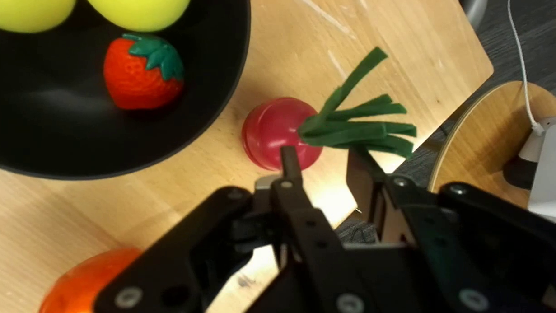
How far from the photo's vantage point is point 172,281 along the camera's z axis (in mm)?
79

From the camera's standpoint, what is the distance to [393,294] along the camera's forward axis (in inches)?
3.02

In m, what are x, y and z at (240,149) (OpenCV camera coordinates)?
(-0.029, -0.006, 0.259)

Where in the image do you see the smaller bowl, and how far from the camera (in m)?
(45,136), 0.196 m

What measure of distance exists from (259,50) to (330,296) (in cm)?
21.6

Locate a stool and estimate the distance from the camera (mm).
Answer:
(479,145), 504 mm

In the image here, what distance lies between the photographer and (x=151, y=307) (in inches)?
2.84

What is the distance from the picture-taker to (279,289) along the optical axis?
0.079 metres

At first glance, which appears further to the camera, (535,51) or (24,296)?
(535,51)

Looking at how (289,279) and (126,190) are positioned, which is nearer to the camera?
(289,279)

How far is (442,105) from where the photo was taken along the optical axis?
30.2cm

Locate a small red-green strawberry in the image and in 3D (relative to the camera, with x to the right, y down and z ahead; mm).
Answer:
(137, 78), at (-83, -46, 197)

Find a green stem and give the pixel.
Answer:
(331, 129)

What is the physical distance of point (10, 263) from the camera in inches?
8.95

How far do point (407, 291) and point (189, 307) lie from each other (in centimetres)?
5.0

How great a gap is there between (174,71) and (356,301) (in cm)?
18.3

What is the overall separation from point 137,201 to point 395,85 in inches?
9.04

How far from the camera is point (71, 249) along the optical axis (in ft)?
0.777

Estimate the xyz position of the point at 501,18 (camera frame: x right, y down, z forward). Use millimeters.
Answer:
(922, -572, 1384)

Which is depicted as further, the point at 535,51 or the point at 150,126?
the point at 535,51

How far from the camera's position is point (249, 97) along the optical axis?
25.6 cm
